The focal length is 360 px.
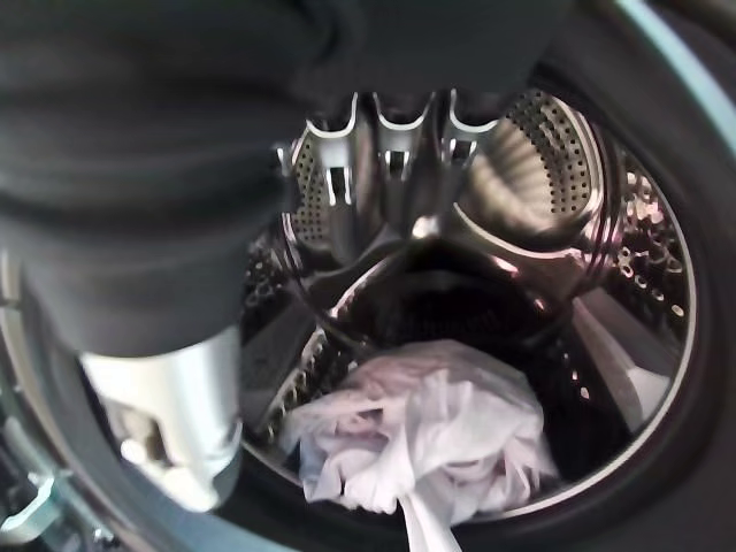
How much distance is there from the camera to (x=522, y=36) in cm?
6.9

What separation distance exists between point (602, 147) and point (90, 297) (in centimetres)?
58.5

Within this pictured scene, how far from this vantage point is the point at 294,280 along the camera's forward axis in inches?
25.16

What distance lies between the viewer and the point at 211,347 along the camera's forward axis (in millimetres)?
90

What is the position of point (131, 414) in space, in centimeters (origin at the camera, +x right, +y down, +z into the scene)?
(-5.8, 3.2, 9.7)

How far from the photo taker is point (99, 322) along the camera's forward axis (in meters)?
0.08

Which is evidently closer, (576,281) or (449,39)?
(449,39)

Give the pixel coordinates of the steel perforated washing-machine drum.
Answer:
(551, 173)

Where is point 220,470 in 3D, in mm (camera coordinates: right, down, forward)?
(-41, 56, 116)

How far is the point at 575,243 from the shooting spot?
21.36 inches

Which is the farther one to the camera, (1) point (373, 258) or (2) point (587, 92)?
(1) point (373, 258)

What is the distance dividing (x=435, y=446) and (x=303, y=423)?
0.16 meters

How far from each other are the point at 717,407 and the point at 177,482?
26.7 centimetres

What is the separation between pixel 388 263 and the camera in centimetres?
67.2

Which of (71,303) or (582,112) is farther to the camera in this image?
(582,112)

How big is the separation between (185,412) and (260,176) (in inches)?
2.59

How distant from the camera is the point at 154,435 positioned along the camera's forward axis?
0.10 metres

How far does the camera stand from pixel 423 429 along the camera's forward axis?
31.2cm
